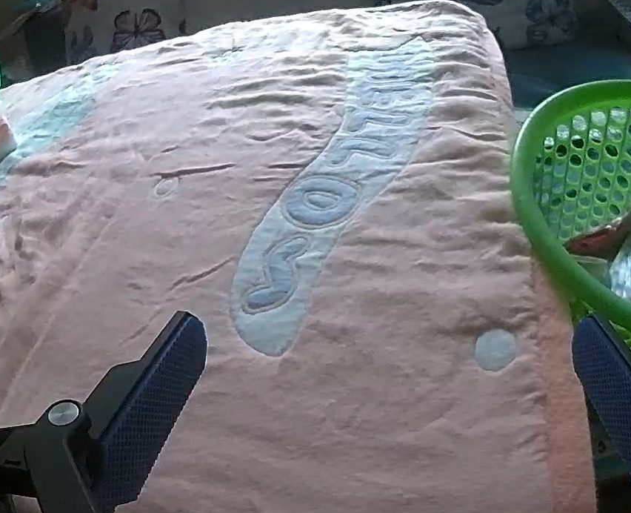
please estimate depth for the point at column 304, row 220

around 31 centimeters

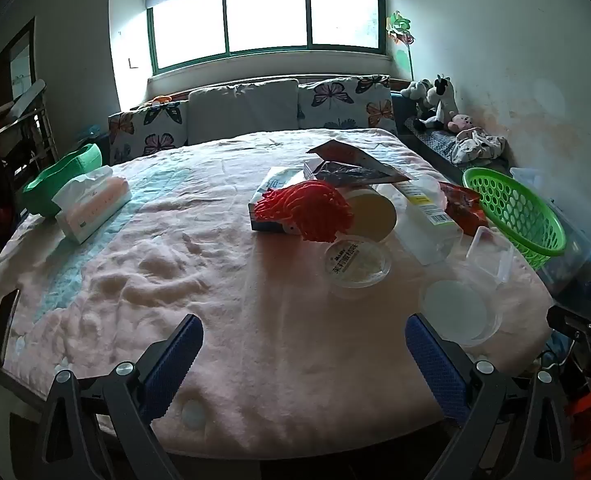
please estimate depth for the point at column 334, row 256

around 24 centimeters

